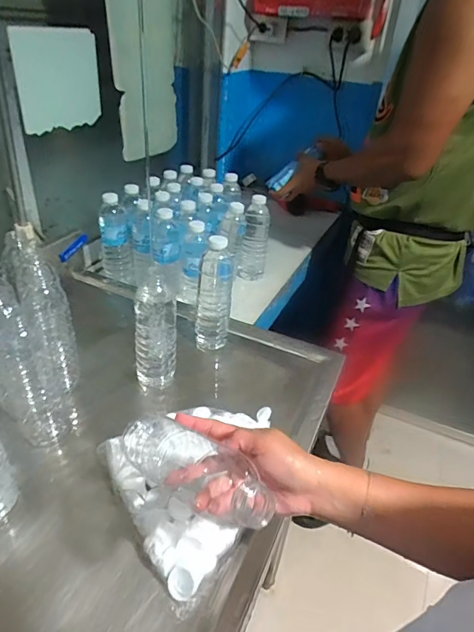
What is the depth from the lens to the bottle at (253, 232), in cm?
100.6
